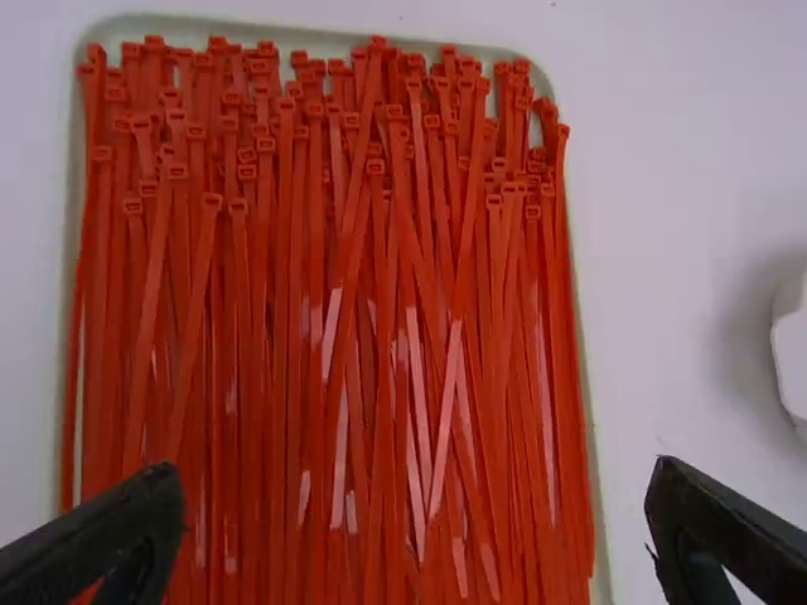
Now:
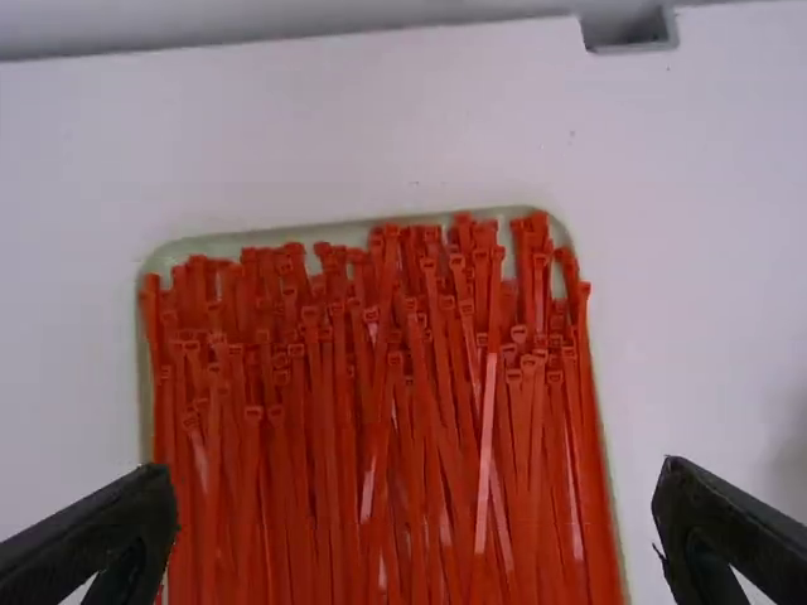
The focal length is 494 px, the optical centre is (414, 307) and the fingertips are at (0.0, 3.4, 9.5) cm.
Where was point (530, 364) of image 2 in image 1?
[510, 192]
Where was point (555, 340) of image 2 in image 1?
[533, 180]
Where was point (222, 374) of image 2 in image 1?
[177, 157]
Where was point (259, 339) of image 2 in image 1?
[223, 129]
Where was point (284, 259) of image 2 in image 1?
[257, 58]
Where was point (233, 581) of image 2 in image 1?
[169, 395]
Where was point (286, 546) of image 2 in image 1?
[236, 357]
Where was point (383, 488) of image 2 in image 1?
[352, 306]
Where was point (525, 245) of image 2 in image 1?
[507, 86]
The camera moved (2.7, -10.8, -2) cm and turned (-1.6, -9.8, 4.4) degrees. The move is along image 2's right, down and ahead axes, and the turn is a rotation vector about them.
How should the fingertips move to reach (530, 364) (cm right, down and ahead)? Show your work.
Match in image 1: (510, 192)
Lens distortion: small
Without the rotation = (510, 192) rotated by (1.6, 9.8, -4.4) degrees = (592, 161)
Shift in y = 161 - 364 = -203 px
Pixels from centre = 161 - 307 = -146 px
Depth = (focal length * move down - pixels from centre * move ahead) / shift = (494 * (-10.8) - (-146) * (-2)) / (-203) = (-5335.2 - 292) / (-203) = -5627.2 / (-203) = 27.7 cm
Right of the camera = (x - centre x) * depth / focal length = (530 - 414) * 27.7 / 494 = 6.5 cm
Down from the camera = (y - centre y) * depth / focal length = (364 - 307) * 27.7 / 494 = 3.2 cm
From the fingertips = (right, down, depth) - fingertips = (6.5, 3.2, 27.7) - (0.0, 3.4, 9.5) = (6.5, -0.2, 18.2) cm
Between the fingers? no
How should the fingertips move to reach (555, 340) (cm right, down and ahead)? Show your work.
Match in image 1: (533, 180)
Lens distortion: small
Without the rotation = (533, 180) rotated by (1.6, 9.8, -4.4) degrees = (617, 145)
Shift in y = 145 - 340 = -195 px
Pixels from centre = 145 - 307 = -162 px
Depth = (focal length * move down - pixels from centre * move ahead) / shift = (494 * (-10.8) - (-162) * (-2)) / (-195) = (-5335.2 - 324) / (-195) = -5659.2 / (-195) = 29.0 cm
Right of the camera = (x - centre x) * depth / focal length = (555 - 414) * 29.0 / 494 = 8.3 cm
Down from the camera = (y - centre y) * depth / focal length = (340 - 307) * 29.0 / 494 = 1.9 cm
From the fingertips = (right, down, depth) - fingertips = (8.3, 1.9, 29.0) - (0.0, 3.4, 9.5) = (8.3, -1.5, 19.5) cm
Between the fingers? no
